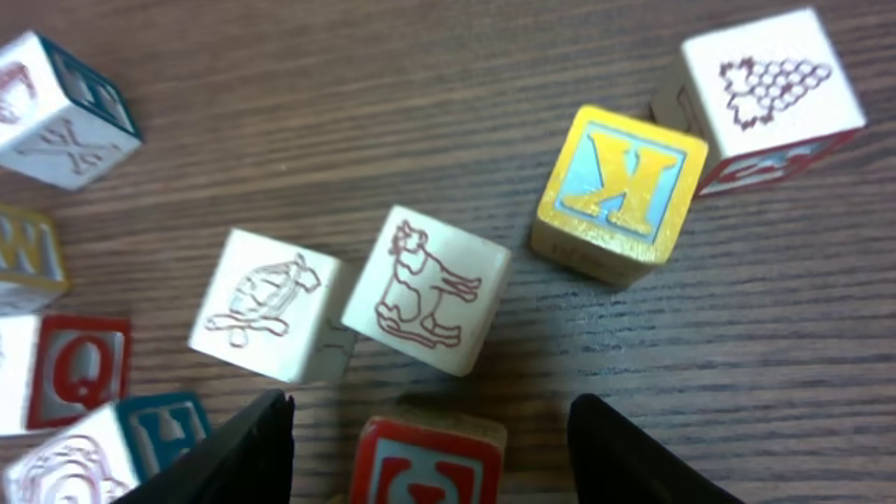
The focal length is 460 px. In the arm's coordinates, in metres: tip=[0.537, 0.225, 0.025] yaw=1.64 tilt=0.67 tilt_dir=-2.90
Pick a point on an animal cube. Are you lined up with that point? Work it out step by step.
Animal cube: pixel (424, 291)
Where the gripper would land if it went straight down: (443, 416)
Error right in the picture ≈ -0.004 m
Error up in the picture ≈ 0.026 m
Picture right, in the arm's axes = (cos(yaw), sin(yaw)) = (cos(1.64), sin(1.64)) = (-0.069, 0.998)
Picture up, in the arm's axes = (-sin(yaw), cos(yaw)) = (-0.998, -0.069)
Move = error right * picture right + error up * picture up = -0.004 * (-0.069, 0.998) + 0.026 * (-0.998, -0.069) = (-0.026, -0.006) m
Goal = tip + move = (0.537, 0.225) + (-0.026, -0.006) = (0.511, 0.219) m
Distance to move = sqrt((-0.026)^2 + (-0.006)^2) = 0.027 m
Lined up (within 0.02 m)? 0.027 >= 0.02, so no
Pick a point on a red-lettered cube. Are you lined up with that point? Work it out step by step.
Red-lettered cube: pixel (424, 469)
Where the gripper would land if it went straight down: (443, 416)
Error right in the picture ≈ -0.004 m
Error up in the picture ≈ -0.010 m
Picture right, in the arm's axes = (cos(yaw), sin(yaw)) = (cos(1.64), sin(1.64)) = (-0.069, 0.998)
Picture up, in the arm's axes = (-sin(yaw), cos(yaw)) = (-0.998, -0.069)
Move = error right * picture right + error up * picture up = -0.004 * (-0.069, 0.998) + (-0.010) * (-0.998, -0.069) = (0.010, -0.003) m
Goal = tip + move = (0.537, 0.225) + (0.010, -0.003) = (0.547, 0.222) m
Distance to move = sqrt(0.010^2 + (-0.003)^2) = 0.010 m
Lined up (within 0.02 m)? 0.010 < 0.02, so yes
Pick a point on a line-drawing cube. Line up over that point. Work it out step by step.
Line-drawing cube: pixel (266, 304)
Where the gripper would land if it went straight down: (443, 416)
Error right in the picture ≈ -0.041 m
Error up in the picture ≈ 0.024 m
Picture right, in the arm's axes = (cos(yaw), sin(yaw)) = (cos(1.64), sin(1.64)) = (-0.069, 0.998)
Picture up, in the arm's axes = (-sin(yaw), cos(yaw)) = (-0.998, -0.069)
Move = error right * picture right + error up * picture up = -0.041 * (-0.069, 0.998) + 0.024 * (-0.998, -0.069) = (-0.021, -0.043) m
Goal = tip + move = (0.537, 0.225) + (-0.021, -0.043) = (0.516, 0.182) m
Distance to move = sqrt((-0.021)^2 + (-0.043)^2) = 0.048 m
Lined up before the move (within 0.02 m)? 0.048 >= 0.02, so no
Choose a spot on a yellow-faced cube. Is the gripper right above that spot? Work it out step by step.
Yellow-faced cube: pixel (620, 185)
Where the gripper would land if it went straight down: (443, 416)
Error right in the picture ≈ 0.039 m
Error up in the picture ≈ 0.048 m
Picture right, in the arm's axes = (cos(yaw), sin(yaw)) = (cos(1.64), sin(1.64)) = (-0.069, 0.998)
Picture up, in the arm's axes = (-sin(yaw), cos(yaw)) = (-0.998, -0.069)
Move = error right * picture right + error up * picture up = 0.039 * (-0.069, 0.998) + 0.048 * (-0.998, -0.069) = (-0.051, 0.036) m
Goal = tip + move = (0.537, 0.225) + (-0.051, 0.036) = (0.486, 0.261) m
Distance to move = sqrt((-0.051)^2 + 0.036^2) = 0.062 m
Lined up (within 0.02 m)? 0.062 >= 0.02, so no
